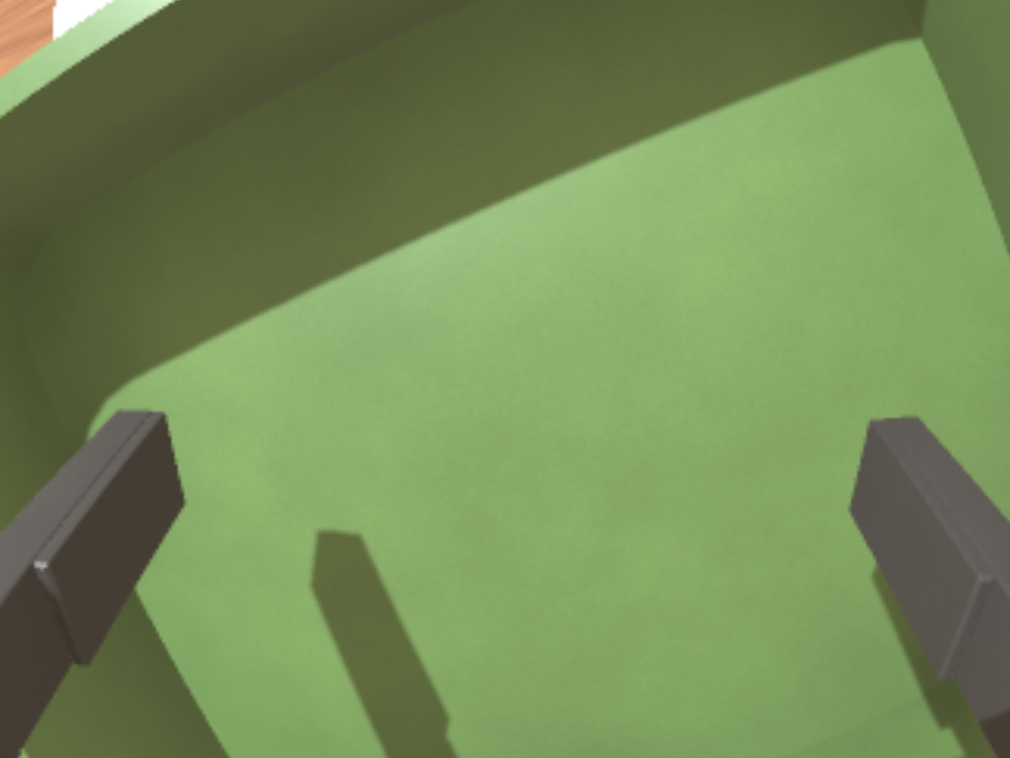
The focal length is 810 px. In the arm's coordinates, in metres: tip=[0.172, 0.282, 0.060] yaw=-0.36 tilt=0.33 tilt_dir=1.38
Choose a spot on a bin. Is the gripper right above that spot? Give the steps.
Bin: at (562, 382)
Going straight down, the gripper lands at: (530, 419)
Offset right in the image ≈ 0.006 m
Offset up in the image ≈ 0.007 m
Image right, in the arm's axes = (cos(yaw), sin(yaw)) = (cos(-0.36), sin(-0.36)) = (0.936, -0.352)
Image up, in the arm's axes = (-sin(yaw), cos(yaw)) = (0.352, 0.936)
Move = offset right · image right + offset up · image up = 0.006 · (0.936, -0.352) + 0.007 · (0.352, 0.936) = (0.008, 0.004) m
Goal = tip + move = (0.172, 0.282) + (0.008, 0.004) = (0.180, 0.286) m
Distance to move = √(0.008² + 0.004²) = 0.009 m
Lined up (within 0.02 m)? 0.009 < 0.02, so yes
